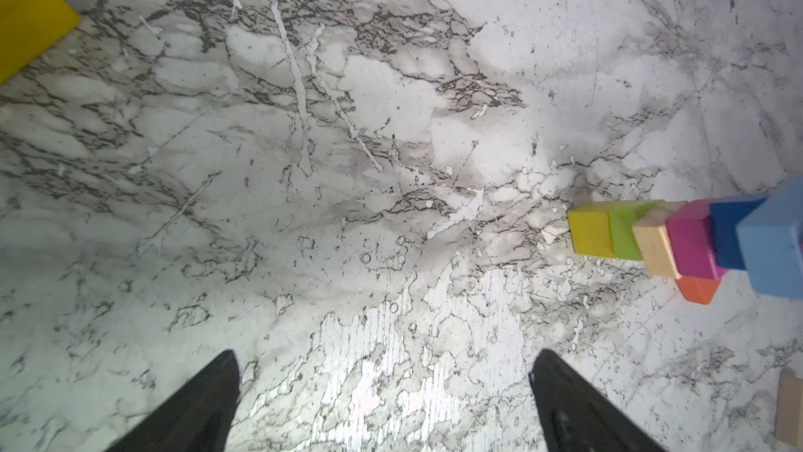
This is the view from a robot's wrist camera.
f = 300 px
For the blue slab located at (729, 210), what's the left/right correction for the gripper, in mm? 163 millimetres to the right
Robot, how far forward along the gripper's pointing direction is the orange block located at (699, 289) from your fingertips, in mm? 120 millimetres
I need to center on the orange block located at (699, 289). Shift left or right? Right
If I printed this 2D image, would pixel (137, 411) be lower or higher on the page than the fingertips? Lower
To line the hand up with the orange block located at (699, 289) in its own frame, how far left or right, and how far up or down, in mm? 255 millimetres to the right / 82 millimetres down
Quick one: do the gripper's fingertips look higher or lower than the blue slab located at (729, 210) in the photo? Lower
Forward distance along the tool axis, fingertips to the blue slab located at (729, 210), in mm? 60 millimetres
